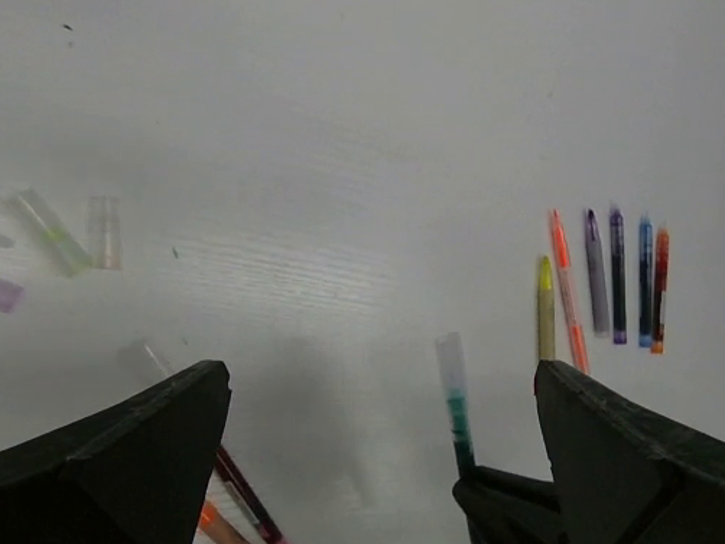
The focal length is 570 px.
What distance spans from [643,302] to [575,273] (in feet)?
0.315

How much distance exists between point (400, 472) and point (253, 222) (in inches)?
6.92

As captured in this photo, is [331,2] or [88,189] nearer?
[88,189]

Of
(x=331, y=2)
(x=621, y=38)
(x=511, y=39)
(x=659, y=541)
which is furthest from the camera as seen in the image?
(x=621, y=38)

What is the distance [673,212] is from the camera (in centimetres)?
51.7

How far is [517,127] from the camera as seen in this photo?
409 mm

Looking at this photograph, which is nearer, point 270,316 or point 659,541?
point 659,541

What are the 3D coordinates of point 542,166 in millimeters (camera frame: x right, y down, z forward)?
(136, -79, 422)

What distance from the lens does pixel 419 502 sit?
1.153 feet

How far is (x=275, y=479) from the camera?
302mm

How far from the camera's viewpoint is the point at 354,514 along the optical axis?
32.7 cm

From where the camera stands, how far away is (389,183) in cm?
34.8

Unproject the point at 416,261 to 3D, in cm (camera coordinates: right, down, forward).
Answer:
(3.5, -0.6, 35.7)

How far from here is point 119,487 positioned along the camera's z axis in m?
0.093

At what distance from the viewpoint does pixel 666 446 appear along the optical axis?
81 millimetres

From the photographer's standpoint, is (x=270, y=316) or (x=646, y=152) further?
(x=646, y=152)

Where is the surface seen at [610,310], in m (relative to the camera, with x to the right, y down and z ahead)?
(0.210, 0.033, 0.462)

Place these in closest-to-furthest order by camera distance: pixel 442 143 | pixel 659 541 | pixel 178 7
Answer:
1. pixel 659 541
2. pixel 178 7
3. pixel 442 143

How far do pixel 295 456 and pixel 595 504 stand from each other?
0.232m

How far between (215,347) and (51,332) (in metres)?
0.072

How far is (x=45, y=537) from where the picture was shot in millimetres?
75

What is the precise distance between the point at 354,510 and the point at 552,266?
0.231 m

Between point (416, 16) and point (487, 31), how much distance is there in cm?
6.2
